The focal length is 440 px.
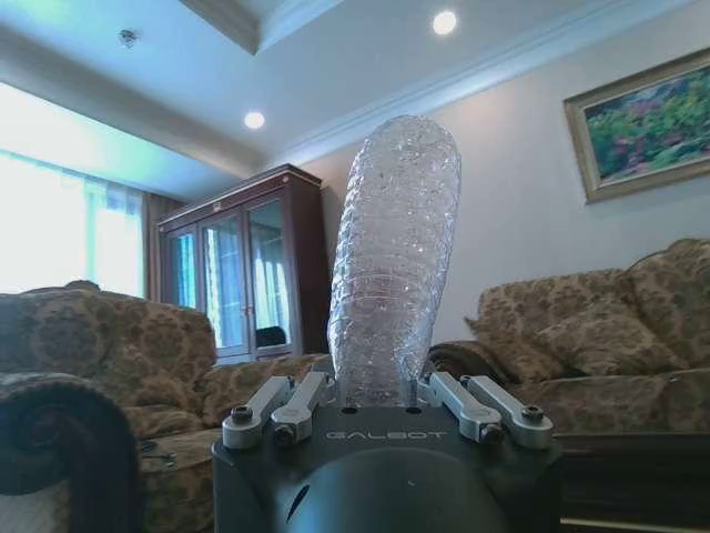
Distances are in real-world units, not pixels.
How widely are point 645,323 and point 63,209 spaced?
3.945m

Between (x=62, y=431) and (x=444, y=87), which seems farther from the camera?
(x=444, y=87)

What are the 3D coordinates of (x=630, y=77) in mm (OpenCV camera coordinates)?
(1560, -1070, 2390)

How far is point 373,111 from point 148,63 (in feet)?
5.117

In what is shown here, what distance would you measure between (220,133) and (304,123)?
0.688 metres

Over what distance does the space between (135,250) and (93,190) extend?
23.40 inches

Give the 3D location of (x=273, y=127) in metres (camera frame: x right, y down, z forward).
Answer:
(-0.610, -1.142, 3.472)

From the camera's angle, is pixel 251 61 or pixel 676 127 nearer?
pixel 676 127

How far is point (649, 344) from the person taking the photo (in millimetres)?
1812

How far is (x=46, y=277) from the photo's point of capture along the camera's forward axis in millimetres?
3171

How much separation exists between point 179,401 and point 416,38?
2424 millimetres

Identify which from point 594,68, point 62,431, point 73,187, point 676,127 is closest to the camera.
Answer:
point 62,431

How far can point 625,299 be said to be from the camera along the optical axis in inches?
80.31

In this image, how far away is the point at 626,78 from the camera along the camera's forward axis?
7.881 ft

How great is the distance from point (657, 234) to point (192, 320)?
2.364 meters

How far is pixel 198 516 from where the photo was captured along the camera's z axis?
101.9cm

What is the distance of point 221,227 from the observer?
348.7 cm

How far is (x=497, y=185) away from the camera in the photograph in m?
2.740

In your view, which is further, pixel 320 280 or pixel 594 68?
pixel 320 280

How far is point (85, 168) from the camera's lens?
3429 millimetres

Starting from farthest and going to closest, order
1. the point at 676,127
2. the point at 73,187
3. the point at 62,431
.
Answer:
the point at 73,187 → the point at 676,127 → the point at 62,431

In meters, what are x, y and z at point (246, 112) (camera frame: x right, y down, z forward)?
(-0.770, -1.175, 3.241)

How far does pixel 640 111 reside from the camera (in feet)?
7.700
